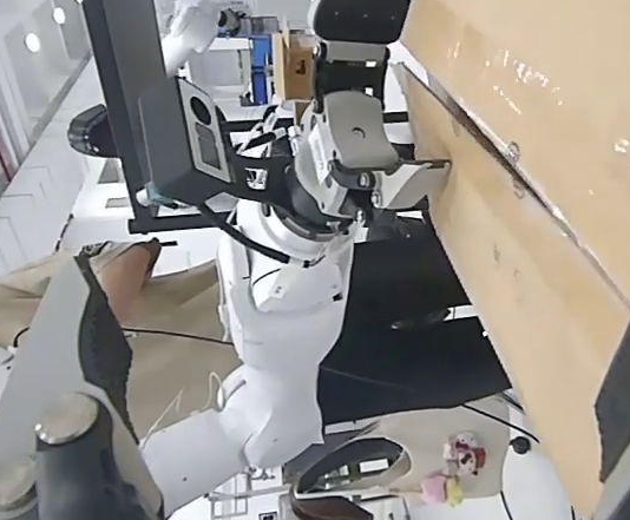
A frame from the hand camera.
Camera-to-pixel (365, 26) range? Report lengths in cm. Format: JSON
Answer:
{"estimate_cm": 33.7}
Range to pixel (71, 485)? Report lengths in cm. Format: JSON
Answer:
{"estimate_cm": 7.5}
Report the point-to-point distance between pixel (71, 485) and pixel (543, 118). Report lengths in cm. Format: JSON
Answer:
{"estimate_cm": 14.3}
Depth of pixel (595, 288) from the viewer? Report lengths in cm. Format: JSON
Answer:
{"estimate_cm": 14.8}
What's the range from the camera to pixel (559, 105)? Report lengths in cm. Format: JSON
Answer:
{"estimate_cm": 15.1}
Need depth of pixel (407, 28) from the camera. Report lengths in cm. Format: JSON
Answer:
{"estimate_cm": 33.3}
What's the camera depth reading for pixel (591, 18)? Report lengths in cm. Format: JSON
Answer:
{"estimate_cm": 13.4}
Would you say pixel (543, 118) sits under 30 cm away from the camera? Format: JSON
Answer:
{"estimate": true}
